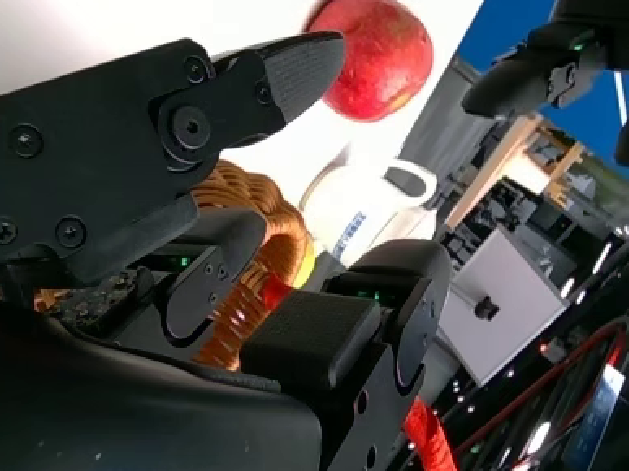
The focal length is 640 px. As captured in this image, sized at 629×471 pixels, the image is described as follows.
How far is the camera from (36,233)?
0.243 feet

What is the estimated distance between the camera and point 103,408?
6.5cm

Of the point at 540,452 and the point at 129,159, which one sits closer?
the point at 129,159

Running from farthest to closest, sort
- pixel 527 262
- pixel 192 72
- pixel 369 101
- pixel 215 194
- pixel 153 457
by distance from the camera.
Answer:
pixel 527 262 > pixel 369 101 > pixel 215 194 > pixel 192 72 > pixel 153 457

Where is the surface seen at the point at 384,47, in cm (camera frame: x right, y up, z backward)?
(4.2, 11.2, -38.1)

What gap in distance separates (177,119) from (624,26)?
0.870 ft

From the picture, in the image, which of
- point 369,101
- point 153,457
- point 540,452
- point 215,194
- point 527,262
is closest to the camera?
point 153,457

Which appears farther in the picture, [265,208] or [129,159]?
[265,208]

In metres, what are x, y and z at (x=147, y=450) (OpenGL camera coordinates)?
(-0.017, -0.023, -0.067)

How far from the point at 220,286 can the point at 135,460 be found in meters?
0.075

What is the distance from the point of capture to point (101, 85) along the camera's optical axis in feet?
0.256

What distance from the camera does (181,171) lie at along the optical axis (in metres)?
0.088

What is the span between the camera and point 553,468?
406.1cm

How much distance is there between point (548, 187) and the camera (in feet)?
4.899

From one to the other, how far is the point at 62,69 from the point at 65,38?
0.044 feet

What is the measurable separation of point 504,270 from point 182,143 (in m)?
1.614

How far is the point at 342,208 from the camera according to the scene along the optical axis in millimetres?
543

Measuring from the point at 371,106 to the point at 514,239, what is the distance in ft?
4.212

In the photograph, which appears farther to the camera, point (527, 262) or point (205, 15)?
point (527, 262)

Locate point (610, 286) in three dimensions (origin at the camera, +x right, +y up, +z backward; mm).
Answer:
(2493, -431, -5356)

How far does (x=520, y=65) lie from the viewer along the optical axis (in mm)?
276

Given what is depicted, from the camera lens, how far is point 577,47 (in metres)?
0.285

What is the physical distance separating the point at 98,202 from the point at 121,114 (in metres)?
0.011
